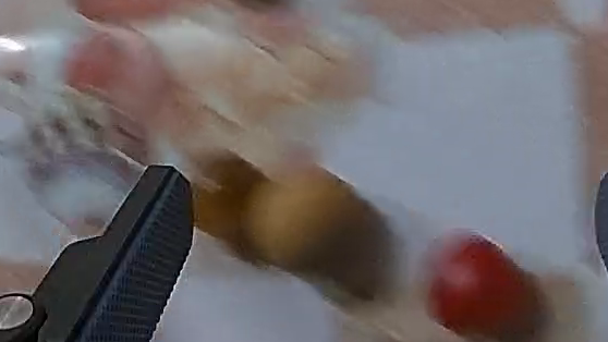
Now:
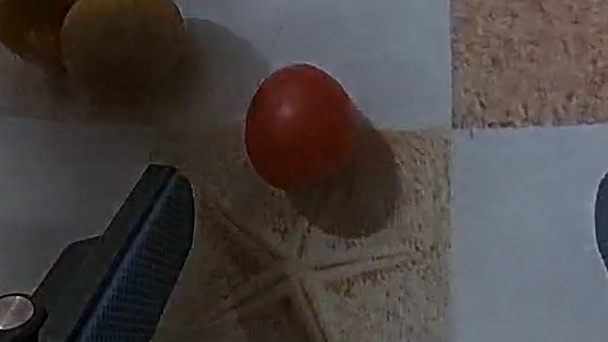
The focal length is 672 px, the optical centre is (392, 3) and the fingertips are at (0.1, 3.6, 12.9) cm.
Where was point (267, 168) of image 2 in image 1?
[441, 316]
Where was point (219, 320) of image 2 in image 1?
out of view
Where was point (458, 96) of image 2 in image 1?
[587, 241]
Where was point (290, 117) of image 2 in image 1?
[456, 273]
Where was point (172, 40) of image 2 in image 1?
[354, 222]
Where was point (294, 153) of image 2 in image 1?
[462, 302]
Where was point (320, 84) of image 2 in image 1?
[479, 245]
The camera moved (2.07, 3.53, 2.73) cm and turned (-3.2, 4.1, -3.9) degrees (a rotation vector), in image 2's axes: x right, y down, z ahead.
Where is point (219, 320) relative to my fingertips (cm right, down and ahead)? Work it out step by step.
Match in image 1: out of view, so can't triangulate
Depth by eye: about 12.9 cm
Right of the camera: about -3.7 cm
Down from the camera: about 6.8 cm
Offset = (right, down, depth) - fingertips = (-3.7, 6.8, 12.9) - (0.1, 3.6, 12.9) = (-3.8, 3.2, 0.0) cm
Between the fingers? no
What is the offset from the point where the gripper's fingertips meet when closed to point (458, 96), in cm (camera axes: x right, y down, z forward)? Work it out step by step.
Match in image 1: (587, 241)
Lens distortion: too large to triangulate
Depth by eye: about 13.7 cm
Right of the camera = (x - centre x) * depth / focal length = (458 - 392) * 13.7 / 672 = 1.3 cm
Down from the camera = (y - centre y) * depth / focal length = (96 - 3) * 13.7 / 672 = 1.9 cm
Offset = (right, down, depth) - fingertips = (1.3, 1.9, 13.7) - (0.1, 3.6, 12.9) = (1.2, -1.7, 0.8) cm
Between the fingers? maybe
